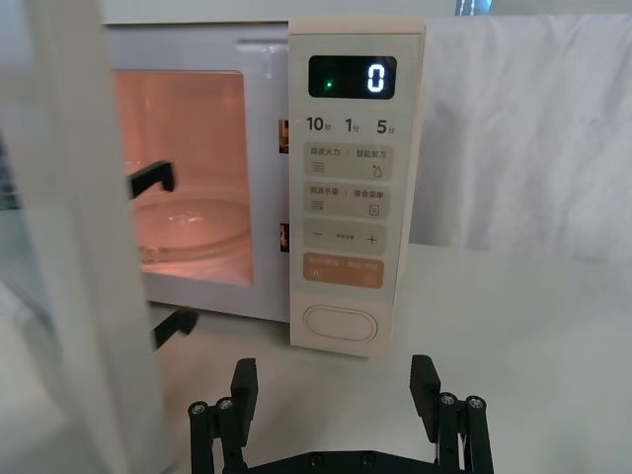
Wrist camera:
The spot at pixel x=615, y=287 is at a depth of 44.9 cm.
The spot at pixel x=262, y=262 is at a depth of 29.7 cm.
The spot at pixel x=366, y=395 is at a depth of 29.1 cm.
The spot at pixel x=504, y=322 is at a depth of 38.1 cm.
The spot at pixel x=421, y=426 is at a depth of 26.7 cm.
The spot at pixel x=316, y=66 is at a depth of 23.5 cm.
